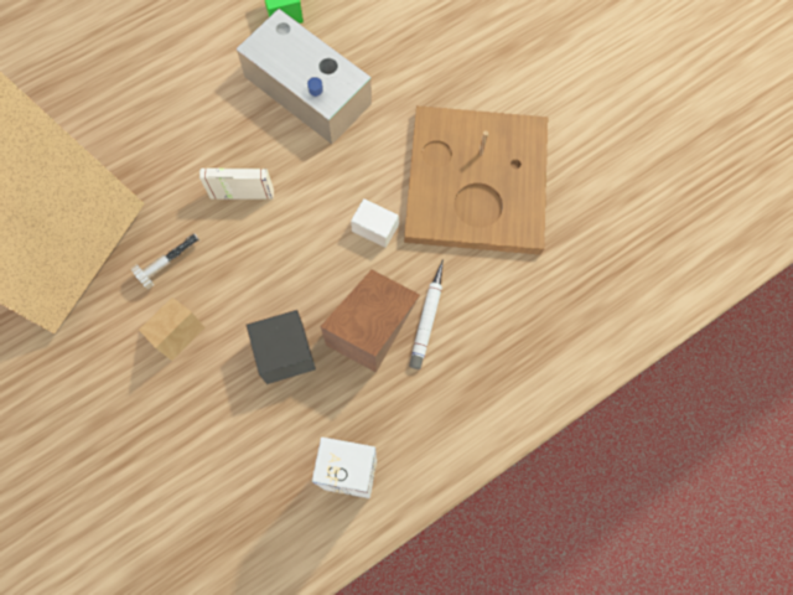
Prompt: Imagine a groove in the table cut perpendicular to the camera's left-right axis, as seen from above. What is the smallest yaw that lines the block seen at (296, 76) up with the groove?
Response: 53°.

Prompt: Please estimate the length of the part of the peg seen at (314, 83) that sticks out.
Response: 10 mm.

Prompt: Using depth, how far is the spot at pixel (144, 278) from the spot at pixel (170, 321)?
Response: 54 mm.

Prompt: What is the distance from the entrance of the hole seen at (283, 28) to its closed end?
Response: 6 mm.

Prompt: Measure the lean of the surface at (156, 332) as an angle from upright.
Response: 41°.

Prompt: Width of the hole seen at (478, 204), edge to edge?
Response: 45 mm.

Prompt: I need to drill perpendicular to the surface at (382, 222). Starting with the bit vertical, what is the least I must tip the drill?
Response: 0°.

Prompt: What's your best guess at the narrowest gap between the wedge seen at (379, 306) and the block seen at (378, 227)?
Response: 24 mm.

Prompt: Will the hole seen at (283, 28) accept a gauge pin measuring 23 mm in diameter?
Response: Nope.

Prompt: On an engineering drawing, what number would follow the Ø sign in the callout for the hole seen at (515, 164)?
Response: 10 mm.

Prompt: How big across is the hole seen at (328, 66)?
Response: 18 mm.

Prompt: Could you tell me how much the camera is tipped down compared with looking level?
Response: 73°.

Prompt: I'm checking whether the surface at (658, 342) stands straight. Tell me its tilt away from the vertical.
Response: 90°.

